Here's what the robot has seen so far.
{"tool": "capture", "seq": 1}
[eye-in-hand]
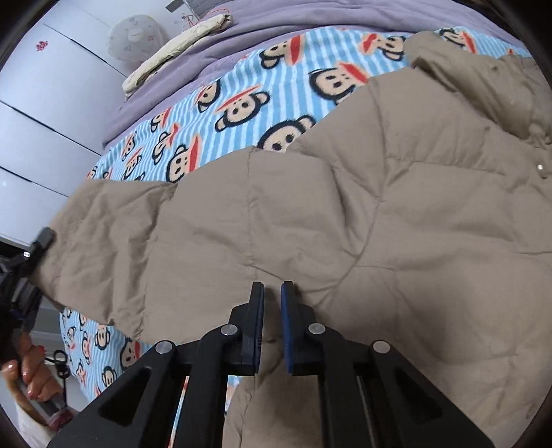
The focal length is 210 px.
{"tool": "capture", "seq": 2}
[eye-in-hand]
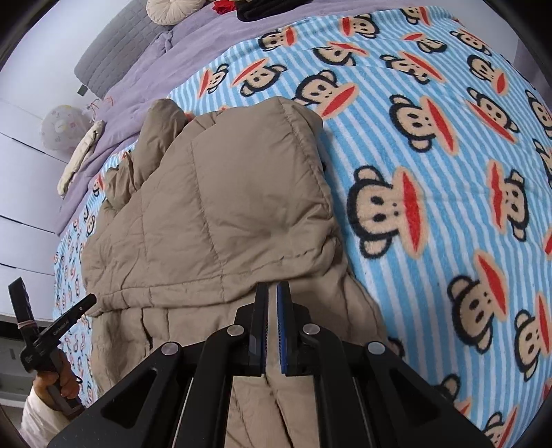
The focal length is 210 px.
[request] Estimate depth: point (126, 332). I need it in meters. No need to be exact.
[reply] 0.24 m
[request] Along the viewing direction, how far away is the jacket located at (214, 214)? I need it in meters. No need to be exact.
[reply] 0.17 m
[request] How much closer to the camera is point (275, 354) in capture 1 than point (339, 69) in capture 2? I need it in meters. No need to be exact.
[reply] 0.08 m
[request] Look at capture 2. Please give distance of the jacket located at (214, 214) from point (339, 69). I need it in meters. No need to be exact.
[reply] 0.24 m
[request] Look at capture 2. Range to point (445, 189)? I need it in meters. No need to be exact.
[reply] 0.13 m
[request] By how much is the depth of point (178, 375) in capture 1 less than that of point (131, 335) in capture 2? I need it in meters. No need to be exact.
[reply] 0.17 m
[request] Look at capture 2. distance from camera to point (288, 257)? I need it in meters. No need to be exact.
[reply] 0.15 m
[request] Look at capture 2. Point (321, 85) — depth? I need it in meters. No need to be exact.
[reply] 0.21 m
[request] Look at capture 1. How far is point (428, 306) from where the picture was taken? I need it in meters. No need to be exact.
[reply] 0.09 m
